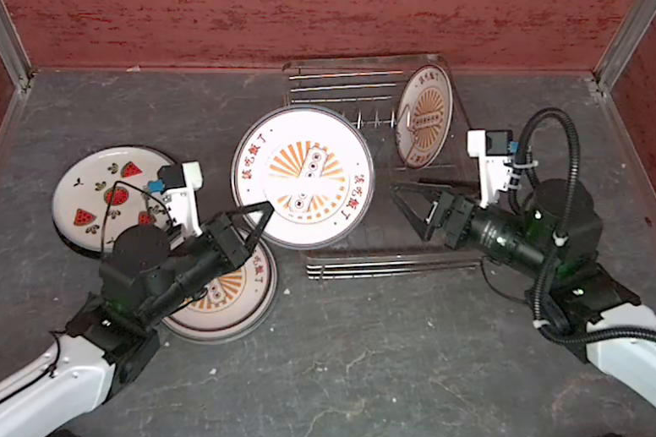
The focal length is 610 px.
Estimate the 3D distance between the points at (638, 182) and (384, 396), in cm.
64.8
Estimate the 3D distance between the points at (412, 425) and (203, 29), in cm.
77.8
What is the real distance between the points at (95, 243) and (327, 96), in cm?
51.6
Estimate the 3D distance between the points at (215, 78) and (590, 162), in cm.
73.5
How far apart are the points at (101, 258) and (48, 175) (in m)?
0.225
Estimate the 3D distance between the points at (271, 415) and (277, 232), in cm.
26.3
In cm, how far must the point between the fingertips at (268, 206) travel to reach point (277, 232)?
3.5
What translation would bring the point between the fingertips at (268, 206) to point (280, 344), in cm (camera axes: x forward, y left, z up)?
11.2, -1.4, -21.5
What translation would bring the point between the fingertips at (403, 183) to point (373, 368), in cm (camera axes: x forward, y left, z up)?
8.3, 2.7, -26.8
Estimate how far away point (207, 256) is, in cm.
70.2
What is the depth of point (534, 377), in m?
0.867
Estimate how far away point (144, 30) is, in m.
1.202
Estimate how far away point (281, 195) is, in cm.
78.2
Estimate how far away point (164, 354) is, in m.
0.880
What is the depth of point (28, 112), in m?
1.183
